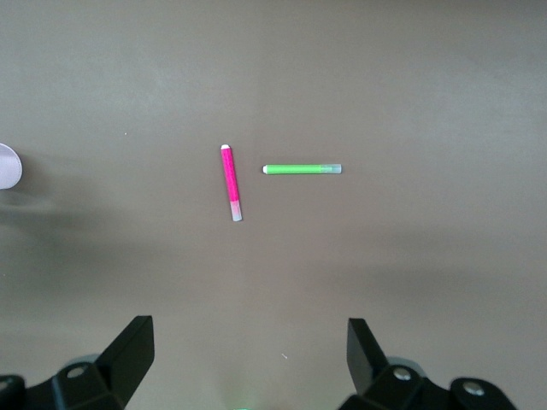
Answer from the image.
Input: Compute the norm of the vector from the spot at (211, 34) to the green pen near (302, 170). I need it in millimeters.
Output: 267 mm
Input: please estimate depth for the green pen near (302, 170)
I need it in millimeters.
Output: 565 mm
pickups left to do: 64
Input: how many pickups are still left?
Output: 64 pickups
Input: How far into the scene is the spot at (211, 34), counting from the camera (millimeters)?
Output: 535 mm
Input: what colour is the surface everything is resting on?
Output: it's a plain grey surface.
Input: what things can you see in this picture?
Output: there's a pink marker, a green marker, part of a round whitish object at the left edge, and two black gripper fingers.
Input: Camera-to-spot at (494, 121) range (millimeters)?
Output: 548 mm
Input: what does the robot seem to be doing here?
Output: probably getting ready to pick up markers
